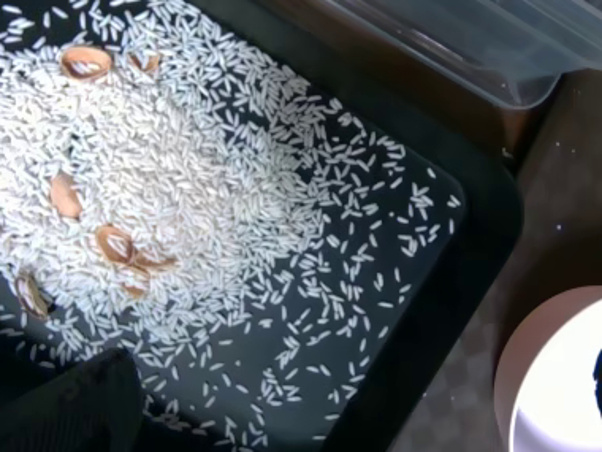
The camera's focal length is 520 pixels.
Q: I need to center on the white bowl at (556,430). Shift left or right?
A: Confirmed: right.
Q: How far apart sideways are the gripper tips and the black tray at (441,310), and in what direction in cm?
A: 3.5 cm to the right, more or less.
Q: how far do I still have to push forward to be even with the black tray
Give it in cm.
A: 11.6 cm.
Q: What's the depth of the white bowl in this frame in cm?
A: Looks like 26.0 cm.
Q: How should the TCP move vertically in its camera image, up or down, to point straight at the white bowl?
A: Needs to go down.
